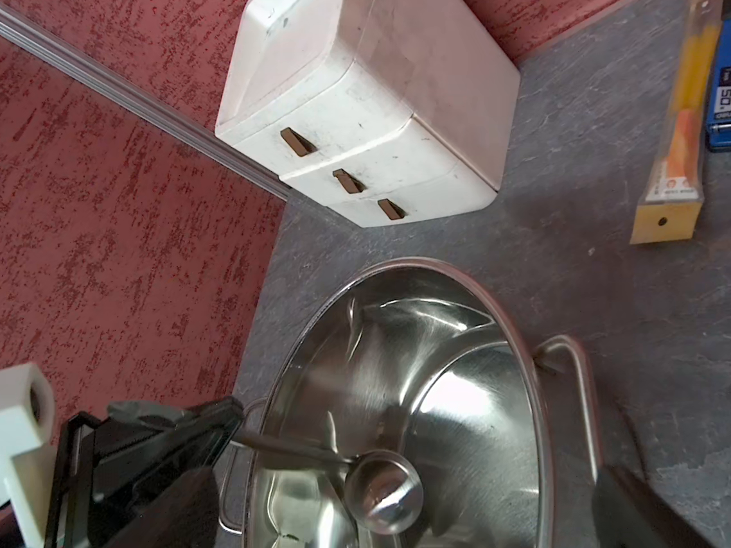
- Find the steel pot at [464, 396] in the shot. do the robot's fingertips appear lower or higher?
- Lower
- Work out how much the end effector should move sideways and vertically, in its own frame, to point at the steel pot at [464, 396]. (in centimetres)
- Right 6.3 centimetres; down 23.0 centimetres
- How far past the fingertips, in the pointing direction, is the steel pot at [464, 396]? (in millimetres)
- About 263 millimetres
